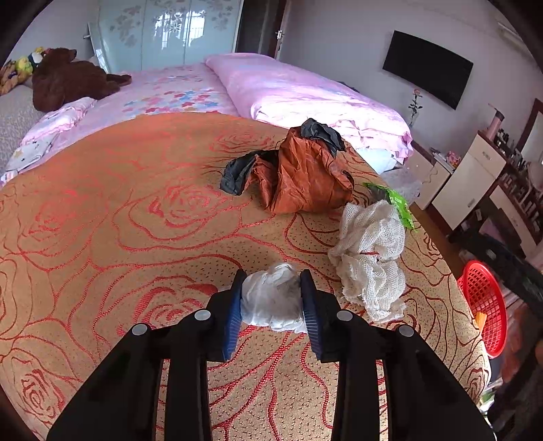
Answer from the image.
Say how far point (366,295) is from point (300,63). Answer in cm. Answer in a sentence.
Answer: From point (366,295) to point (300,63) it is 377.8 cm.
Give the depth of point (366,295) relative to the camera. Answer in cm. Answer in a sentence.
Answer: Point (366,295) is at a depth of 11.1 cm.
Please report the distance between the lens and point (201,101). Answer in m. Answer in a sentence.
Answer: Point (201,101) sits 0.684 m from the camera.
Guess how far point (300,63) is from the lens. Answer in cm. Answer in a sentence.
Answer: The camera sees point (300,63) at a depth of 268.2 cm.
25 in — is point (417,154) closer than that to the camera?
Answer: nope
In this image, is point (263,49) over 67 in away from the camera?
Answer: yep
